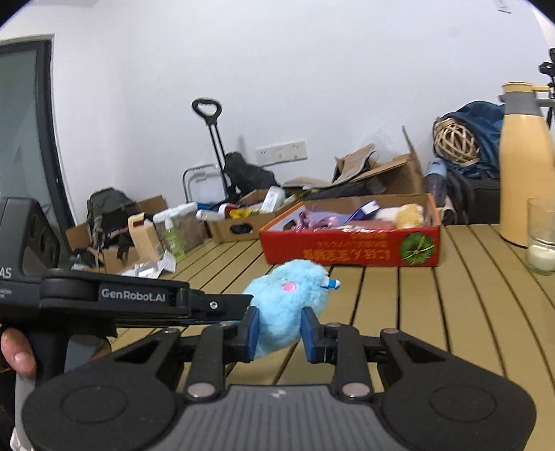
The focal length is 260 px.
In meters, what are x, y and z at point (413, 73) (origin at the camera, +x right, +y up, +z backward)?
(0.561, 0.654, -0.863)

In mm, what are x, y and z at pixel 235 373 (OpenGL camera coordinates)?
(-47, -160, -252)

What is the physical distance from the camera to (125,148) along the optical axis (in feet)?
5.196

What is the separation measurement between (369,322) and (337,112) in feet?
3.260

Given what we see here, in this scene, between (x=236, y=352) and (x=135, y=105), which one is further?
(x=135, y=105)

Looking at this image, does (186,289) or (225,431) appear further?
(186,289)

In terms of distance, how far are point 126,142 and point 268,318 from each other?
1882 mm

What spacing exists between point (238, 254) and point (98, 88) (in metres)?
1.938

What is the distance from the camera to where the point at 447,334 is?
0.233 m

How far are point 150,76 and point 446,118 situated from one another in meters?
1.624

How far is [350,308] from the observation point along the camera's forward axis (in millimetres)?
329

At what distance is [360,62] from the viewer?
0.938 meters

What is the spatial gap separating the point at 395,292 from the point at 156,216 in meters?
0.663

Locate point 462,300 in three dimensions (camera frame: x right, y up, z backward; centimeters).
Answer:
(24.3, -9.1, -27.2)

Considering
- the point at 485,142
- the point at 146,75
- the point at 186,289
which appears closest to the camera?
the point at 186,289

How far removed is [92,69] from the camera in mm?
1436

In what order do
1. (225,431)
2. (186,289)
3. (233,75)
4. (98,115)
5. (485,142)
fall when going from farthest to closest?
1. (98,115)
2. (233,75)
3. (485,142)
4. (186,289)
5. (225,431)

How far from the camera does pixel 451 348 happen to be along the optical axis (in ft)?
0.683

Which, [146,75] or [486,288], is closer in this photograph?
[486,288]

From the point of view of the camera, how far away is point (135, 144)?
1.541 m

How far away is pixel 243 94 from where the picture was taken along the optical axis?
118.9 centimetres

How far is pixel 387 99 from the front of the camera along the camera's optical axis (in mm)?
952

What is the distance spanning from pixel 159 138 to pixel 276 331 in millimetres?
1627
